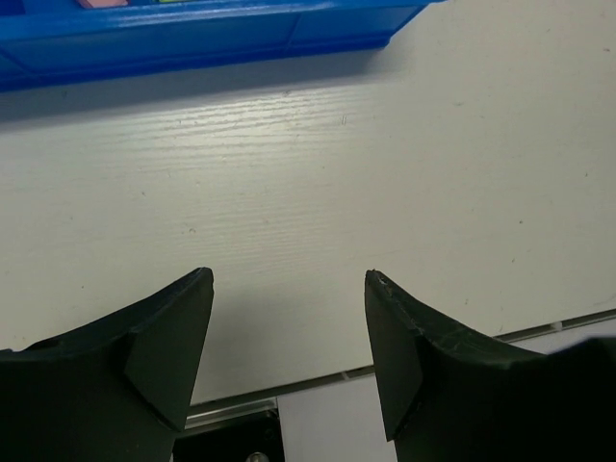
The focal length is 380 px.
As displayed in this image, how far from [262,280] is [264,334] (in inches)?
1.70

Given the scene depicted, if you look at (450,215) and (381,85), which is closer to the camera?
(381,85)

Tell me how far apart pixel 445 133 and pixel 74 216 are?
29.2 centimetres

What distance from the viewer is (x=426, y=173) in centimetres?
31.4

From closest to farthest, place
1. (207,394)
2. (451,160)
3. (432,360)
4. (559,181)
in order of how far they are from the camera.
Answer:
(432,360), (207,394), (451,160), (559,181)

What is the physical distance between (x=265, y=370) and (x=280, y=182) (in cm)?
14.9

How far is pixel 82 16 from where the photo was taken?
0.579ft

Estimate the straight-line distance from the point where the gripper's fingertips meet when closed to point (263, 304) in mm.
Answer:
152

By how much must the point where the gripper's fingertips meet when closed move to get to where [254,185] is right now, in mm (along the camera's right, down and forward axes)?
(-29, -54, 135)

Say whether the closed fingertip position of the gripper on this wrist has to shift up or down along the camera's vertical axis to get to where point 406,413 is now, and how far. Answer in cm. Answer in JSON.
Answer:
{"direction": "down", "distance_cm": 2.6}

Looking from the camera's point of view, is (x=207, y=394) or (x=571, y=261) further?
(x=571, y=261)

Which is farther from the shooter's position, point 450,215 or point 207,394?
point 450,215

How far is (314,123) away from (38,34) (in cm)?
17.6

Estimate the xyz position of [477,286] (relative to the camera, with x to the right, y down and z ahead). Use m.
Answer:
(0.158, 0.046, 0.335)

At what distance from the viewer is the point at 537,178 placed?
33.8 centimetres

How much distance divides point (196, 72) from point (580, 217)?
363 mm

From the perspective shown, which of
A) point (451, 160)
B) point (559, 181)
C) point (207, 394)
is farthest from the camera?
point (559, 181)

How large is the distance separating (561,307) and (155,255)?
1.212 feet

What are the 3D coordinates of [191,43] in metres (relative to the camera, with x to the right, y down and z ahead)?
(-0.067, -0.116, 0.228)

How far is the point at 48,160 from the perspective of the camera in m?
0.25

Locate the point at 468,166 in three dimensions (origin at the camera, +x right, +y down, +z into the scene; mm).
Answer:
(143, -59, 322)

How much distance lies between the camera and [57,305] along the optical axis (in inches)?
10.36

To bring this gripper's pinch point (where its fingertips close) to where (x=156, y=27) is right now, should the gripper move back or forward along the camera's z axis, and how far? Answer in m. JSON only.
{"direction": "forward", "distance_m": 0.037}

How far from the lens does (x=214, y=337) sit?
0.29m

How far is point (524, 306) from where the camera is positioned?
349 millimetres

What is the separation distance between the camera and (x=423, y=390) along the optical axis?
76 millimetres

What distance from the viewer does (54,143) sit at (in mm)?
253
